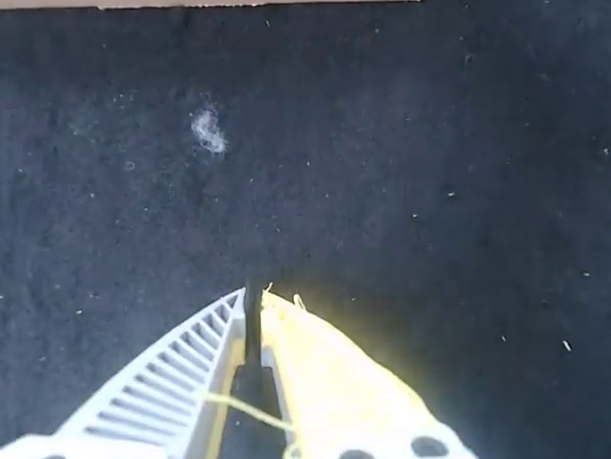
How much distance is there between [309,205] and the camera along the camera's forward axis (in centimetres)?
15.2

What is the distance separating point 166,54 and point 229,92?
2.6 centimetres

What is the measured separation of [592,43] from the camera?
0.16m

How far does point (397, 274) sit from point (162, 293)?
76 mm

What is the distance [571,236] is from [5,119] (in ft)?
0.62

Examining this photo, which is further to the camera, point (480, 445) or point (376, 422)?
point (480, 445)

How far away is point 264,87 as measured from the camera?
0.16 metres

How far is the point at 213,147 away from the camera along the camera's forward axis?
0.512 ft

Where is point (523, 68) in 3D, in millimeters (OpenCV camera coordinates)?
(75, -55, 159)

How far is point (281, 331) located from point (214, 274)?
0.04m

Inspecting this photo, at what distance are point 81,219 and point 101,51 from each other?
0.06m

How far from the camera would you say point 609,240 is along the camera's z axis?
14.8cm

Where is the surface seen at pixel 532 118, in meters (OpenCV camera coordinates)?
(0.077, -0.037, 0.156)

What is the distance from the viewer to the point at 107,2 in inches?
6.45

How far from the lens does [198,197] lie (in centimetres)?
15.3

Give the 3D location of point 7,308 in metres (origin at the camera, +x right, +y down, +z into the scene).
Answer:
(-0.094, 0.025, 0.148)

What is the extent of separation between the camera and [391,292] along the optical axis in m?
0.15

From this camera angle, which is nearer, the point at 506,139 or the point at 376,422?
the point at 376,422

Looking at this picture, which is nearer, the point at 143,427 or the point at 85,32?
the point at 143,427

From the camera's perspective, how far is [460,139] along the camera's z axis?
0.508 ft

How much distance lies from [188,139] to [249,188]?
27 millimetres
